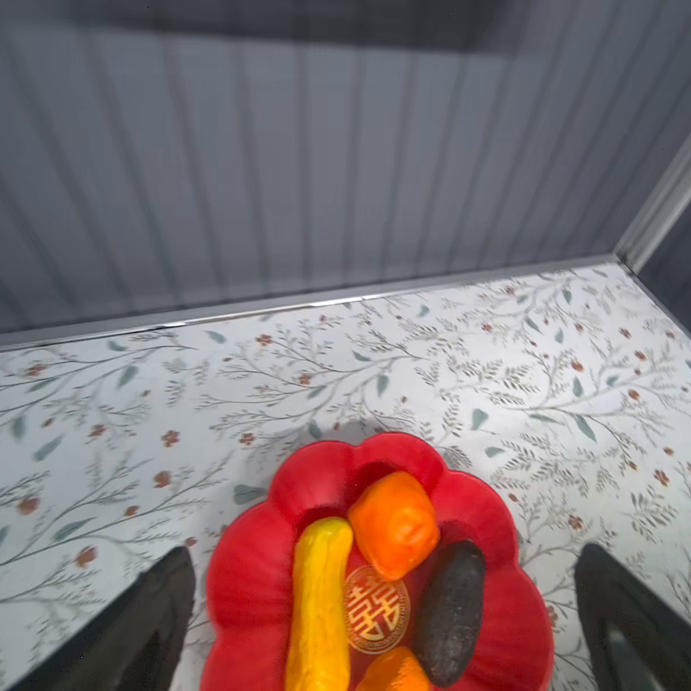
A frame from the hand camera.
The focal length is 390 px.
The dark avocado is the target. Which way does the red flower-shaped fruit bowl @ [320, 481] have to move in the image to reach it, right or left? right
For the red flower-shaped fruit bowl @ [320, 481] to reach the dark avocado, which vertical direction in the image does it need to move? down
Quick check: is the small orange @ [393, 519] less than 10 centimeters wide? Write 1 for yes and 0 for no. 1
